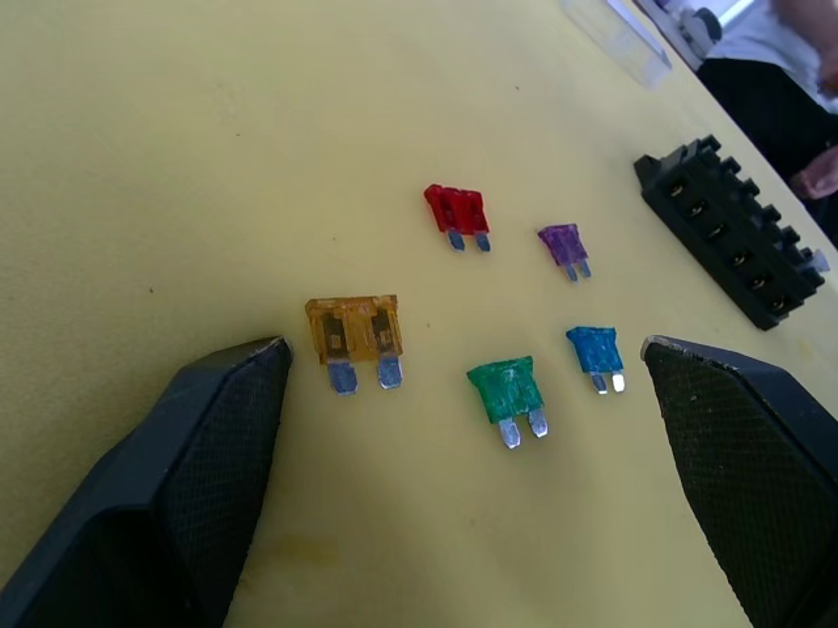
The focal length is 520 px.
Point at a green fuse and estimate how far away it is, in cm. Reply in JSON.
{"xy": [507, 386], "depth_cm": 11.7}
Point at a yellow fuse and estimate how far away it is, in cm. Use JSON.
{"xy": [354, 327], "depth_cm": 10.2}
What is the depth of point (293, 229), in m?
0.11
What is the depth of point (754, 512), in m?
0.07
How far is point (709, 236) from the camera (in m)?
0.24
